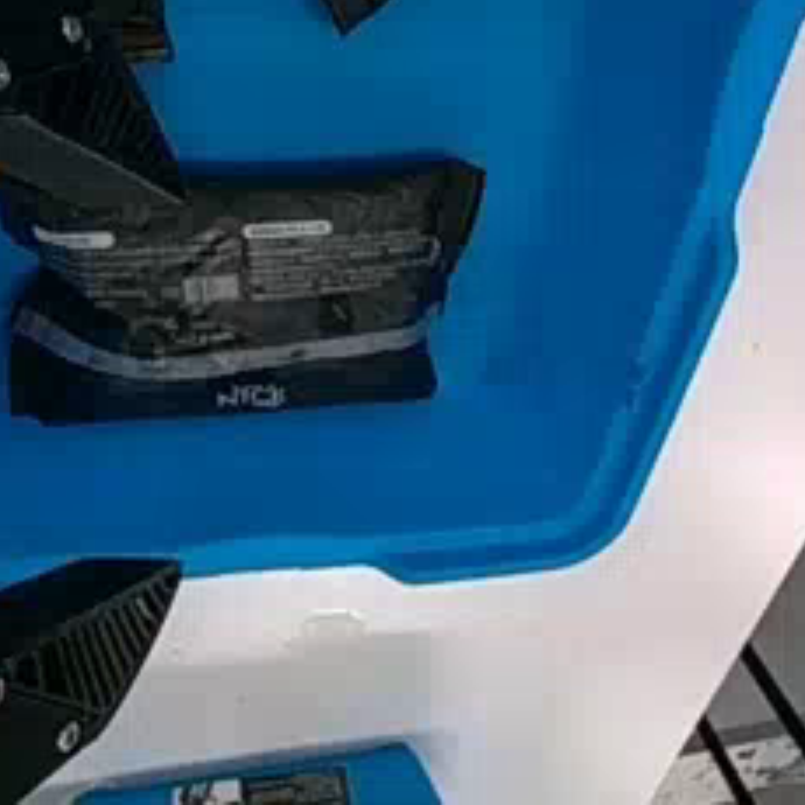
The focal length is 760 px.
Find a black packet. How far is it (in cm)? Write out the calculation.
Location: (246, 302)
Opposite edges: (22, 300), (446, 286)
Apparent size = sqrt((446 - 22)^2 + (300 - 286)^2) = 424 px
Actual size ≈ 12.6 cm
Depth = focal length * actual size / apparent size = 760 * 12.6 / 424 = 22.6 cm
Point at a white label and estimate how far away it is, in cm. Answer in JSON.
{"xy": [271, 229], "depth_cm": 20.7}
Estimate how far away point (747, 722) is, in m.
2.327
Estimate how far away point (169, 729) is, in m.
0.379
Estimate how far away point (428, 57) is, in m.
0.220
